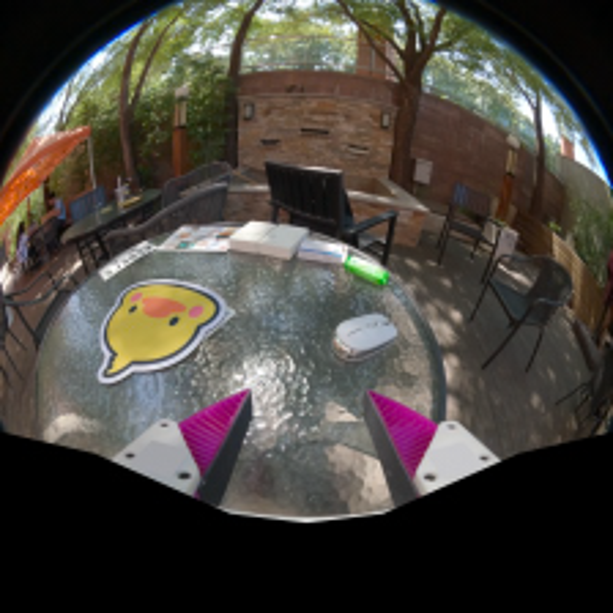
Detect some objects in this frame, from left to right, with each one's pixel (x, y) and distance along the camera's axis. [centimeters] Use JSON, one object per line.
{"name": "yellow duck mouse pad", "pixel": [154, 324], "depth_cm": 32.4}
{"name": "black outdoor chair", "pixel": [206, 203], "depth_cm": 81.8}
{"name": "white box", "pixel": [247, 239], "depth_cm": 50.8}
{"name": "white box", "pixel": [285, 239], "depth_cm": 51.5}
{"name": "white box", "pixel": [310, 250], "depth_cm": 50.3}
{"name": "black outdoor chair", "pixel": [313, 198], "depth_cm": 95.4}
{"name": "white computer mouse", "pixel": [365, 335], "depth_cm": 32.2}
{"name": "green highlighter", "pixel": [370, 272], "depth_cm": 45.5}
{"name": "white box", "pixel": [452, 452], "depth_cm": 7.2}
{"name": "black outdoor chair", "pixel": [474, 220], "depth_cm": 317.8}

